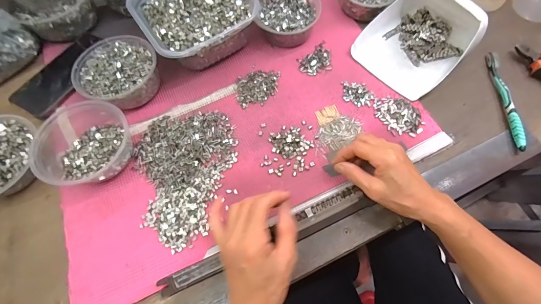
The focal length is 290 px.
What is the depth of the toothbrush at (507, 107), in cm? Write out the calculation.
Edges: (489, 52), (524, 151)
Physical size across the line of sight ≈ 16.7 cm
Size in pixels = sqrt((524 - 489)^2 + (151 - 52)^2) = 105 px
Distance = focal length * physical size / size in pixels = 290 * 16.7 / 105 = 46.1 cm
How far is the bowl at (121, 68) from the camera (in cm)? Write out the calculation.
Edges: (70, 76), (159, 76)
Physical size across the line of sight ≈ 13.7 cm
Size in pixels = 159 - 70 = 89 px
Distance = focal length * physical size / size in pixels = 290 * 13.7 / 89 = 44.6 cm
